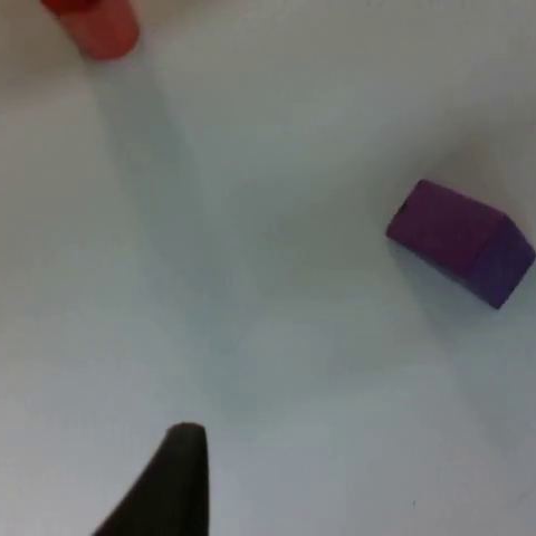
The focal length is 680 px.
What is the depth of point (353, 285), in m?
0.291
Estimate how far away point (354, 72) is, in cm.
28.9
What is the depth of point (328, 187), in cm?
29.0
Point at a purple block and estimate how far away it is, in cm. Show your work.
Location: (474, 242)
Edge pixels: (443, 270), (486, 205)
Apparent span = sqrt((486 - 443)^2 + (270 - 205)^2) = 78 px
Physical span ≈ 2.8 cm
Distance from the camera = focal length * physical span / apparent span = 680 * 2.8 / 78 = 24.4 cm
